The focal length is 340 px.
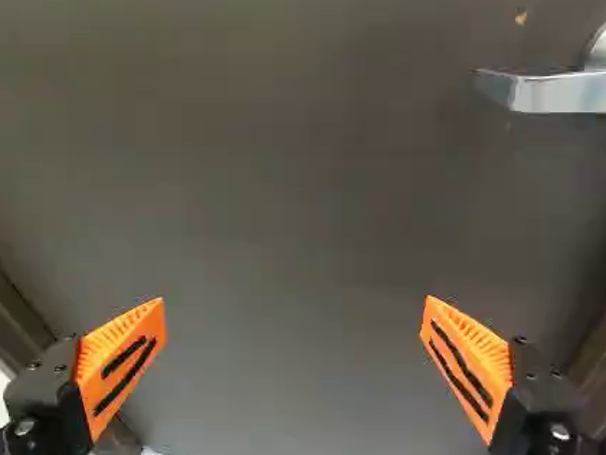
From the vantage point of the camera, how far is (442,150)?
319 mm

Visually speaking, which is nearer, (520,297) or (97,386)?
(97,386)

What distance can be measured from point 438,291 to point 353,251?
4.37 inches

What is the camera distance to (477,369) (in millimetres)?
134

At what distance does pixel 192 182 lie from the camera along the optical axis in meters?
0.382

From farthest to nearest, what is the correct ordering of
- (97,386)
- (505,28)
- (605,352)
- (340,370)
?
(340,370)
(605,352)
(505,28)
(97,386)

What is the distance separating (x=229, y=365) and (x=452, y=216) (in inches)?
16.91

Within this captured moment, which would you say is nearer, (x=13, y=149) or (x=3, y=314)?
(x=13, y=149)

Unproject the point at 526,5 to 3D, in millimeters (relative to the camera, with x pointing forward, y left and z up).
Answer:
(252, -160, 160)

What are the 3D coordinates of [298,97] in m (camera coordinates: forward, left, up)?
(0.313, 0.005, 0.118)

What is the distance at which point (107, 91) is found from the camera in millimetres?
337

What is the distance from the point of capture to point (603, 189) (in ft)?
1.028

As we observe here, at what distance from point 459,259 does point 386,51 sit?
22.6cm

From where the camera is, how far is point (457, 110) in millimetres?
298

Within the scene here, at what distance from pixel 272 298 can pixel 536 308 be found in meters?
0.310

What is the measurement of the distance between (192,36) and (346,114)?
0.153m

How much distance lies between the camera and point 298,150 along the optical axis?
0.341m

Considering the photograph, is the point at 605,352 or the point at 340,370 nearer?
the point at 605,352

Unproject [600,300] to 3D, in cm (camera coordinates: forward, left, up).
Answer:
(37.7, -31.7, -7.8)

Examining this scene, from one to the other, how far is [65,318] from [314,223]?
0.512m

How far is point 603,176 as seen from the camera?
0.308 meters

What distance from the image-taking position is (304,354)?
1.697 ft

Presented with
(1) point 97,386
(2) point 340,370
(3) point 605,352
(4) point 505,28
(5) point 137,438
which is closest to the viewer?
(1) point 97,386
